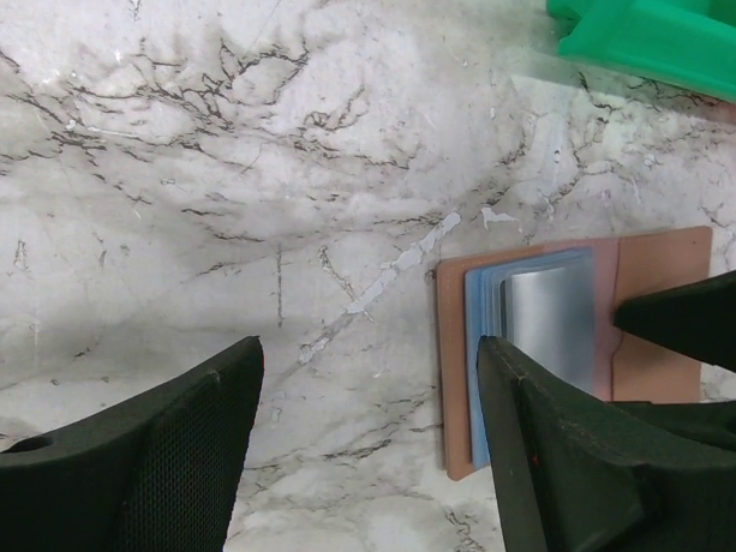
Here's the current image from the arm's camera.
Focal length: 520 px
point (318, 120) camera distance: 196 mm
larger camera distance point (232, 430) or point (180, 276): point (180, 276)
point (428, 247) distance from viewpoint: 222 mm
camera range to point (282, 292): 202 mm
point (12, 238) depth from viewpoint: 168 mm
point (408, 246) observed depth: 218 mm
